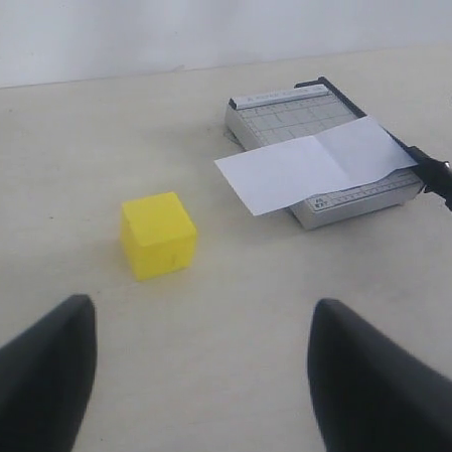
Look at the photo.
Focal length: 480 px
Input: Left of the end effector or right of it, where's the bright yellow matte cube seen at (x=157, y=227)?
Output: Left
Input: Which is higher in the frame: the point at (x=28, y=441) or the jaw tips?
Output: The jaw tips
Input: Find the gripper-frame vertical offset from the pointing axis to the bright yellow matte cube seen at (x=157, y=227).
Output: 106 millimeters down
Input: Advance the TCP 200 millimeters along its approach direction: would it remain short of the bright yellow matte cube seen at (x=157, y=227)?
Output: Yes
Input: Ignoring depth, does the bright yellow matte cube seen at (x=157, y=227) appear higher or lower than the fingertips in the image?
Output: Higher
